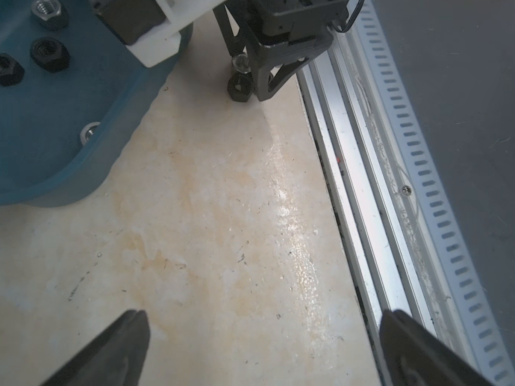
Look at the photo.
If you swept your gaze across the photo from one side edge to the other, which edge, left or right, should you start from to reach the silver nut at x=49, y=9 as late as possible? right
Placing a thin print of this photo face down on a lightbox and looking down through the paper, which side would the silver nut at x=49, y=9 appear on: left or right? right
